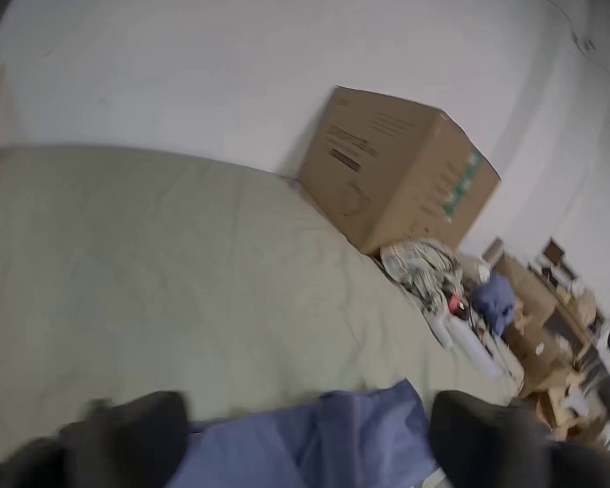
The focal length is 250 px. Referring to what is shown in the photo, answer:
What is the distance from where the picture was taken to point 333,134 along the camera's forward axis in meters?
0.993

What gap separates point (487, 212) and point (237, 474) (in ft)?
7.683

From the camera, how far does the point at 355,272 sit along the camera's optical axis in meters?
0.640

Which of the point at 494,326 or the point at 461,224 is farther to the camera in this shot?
the point at 461,224

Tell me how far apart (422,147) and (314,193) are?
0.529 m

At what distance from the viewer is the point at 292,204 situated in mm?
883

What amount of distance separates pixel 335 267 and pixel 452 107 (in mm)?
1399

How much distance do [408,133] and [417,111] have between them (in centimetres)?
7.6

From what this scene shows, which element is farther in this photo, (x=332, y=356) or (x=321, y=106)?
(x=321, y=106)

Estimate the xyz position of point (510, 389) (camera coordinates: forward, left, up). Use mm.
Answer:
(467, -592, -396)

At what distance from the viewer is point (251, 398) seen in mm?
257

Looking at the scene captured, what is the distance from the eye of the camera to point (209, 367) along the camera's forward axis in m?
0.269

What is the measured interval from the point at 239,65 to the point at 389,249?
2.937 feet

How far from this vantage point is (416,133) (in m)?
0.636

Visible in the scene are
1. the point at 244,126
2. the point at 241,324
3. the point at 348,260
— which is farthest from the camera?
the point at 244,126

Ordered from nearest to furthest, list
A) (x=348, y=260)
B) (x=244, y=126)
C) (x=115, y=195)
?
(x=115, y=195) → (x=348, y=260) → (x=244, y=126)

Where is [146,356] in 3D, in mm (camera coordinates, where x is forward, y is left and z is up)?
(241, 194, -129)

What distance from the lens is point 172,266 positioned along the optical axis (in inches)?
15.27

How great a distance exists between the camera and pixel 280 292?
0.452 m

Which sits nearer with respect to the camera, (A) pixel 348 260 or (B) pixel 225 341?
(B) pixel 225 341

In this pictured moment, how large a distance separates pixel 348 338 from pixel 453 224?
72.1 cm

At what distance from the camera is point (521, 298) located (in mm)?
1075

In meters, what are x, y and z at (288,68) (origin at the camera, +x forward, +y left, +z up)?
(0.887, 0.073, 0.738)
